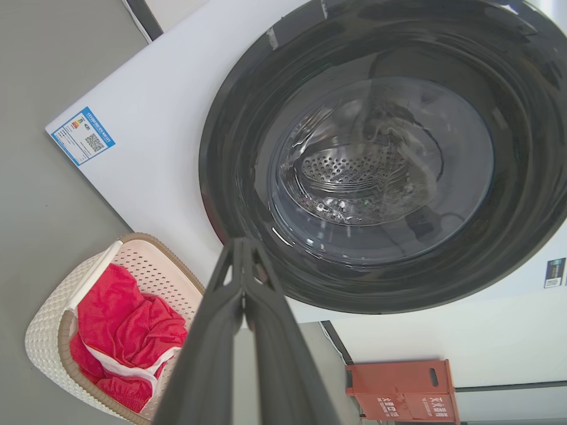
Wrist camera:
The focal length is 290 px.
> Find the distance between the spot at pixel 314,202 and the camera. (in inches) Reply in plain English.
The distance from the camera to the spot at pixel 314,202 is 19.8 in.
> How far off is the spot at pixel 450,20 from whoever took this picture (inches)? Reply in plain English.
Seen from the camera, the spot at pixel 450,20 lies at a depth of 11.1 in.
> Give me the depth of the spot at pixel 384,114. (in inches) Reply in plain English.
The photo places the spot at pixel 384,114 at a depth of 15.4 in.
> Find which of the spot at pixel 321,193 and the spot at pixel 546,114 lies farther from the camera. Reply in plain English.
Between the spot at pixel 321,193 and the spot at pixel 546,114, the one lying at greater depth is the spot at pixel 321,193.
> What is the direct line distance between the spot at pixel 380,154 and the spot at pixel 111,105 (inches)? Reply in plain English.
The actual distance between the spot at pixel 380,154 and the spot at pixel 111,105 is close to 16.1 in.
> Has the spot at pixel 380,154 got more than 20 in of space between it and the camera? Yes or no?
no
> The spot at pixel 111,105 is less than 10 in from camera, true? Yes or no?
no
> How far are the spot at pixel 321,193 and the spot at pixel 546,114 from each other (inches)? Reply in plain English.
distance from the spot at pixel 321,193 to the spot at pixel 546,114 is roughly 11.1 in
